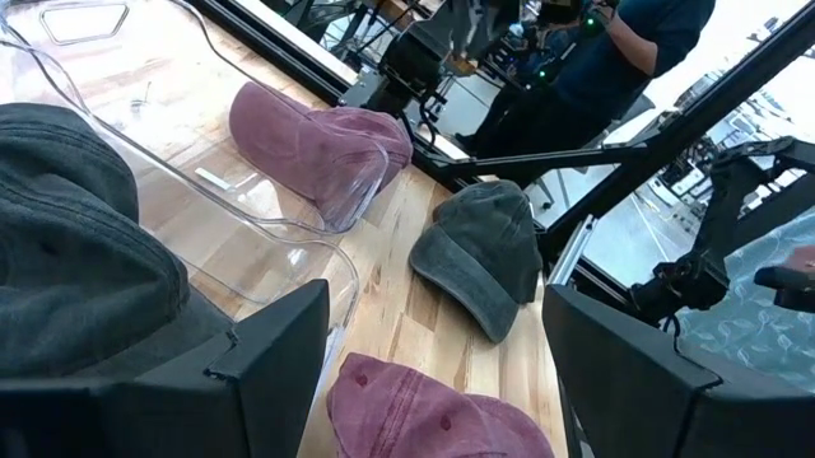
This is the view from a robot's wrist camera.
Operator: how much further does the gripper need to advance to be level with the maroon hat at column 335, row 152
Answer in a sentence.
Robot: In the gripper's forward direction, the gap from the tips to the maroon hat at column 335, row 152 measures 0.350 m.
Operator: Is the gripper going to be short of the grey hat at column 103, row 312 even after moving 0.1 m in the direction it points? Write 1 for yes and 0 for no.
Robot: 0
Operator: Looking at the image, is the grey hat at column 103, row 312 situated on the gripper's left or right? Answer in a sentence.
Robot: In this image, the grey hat at column 103, row 312 sits on the gripper's left.
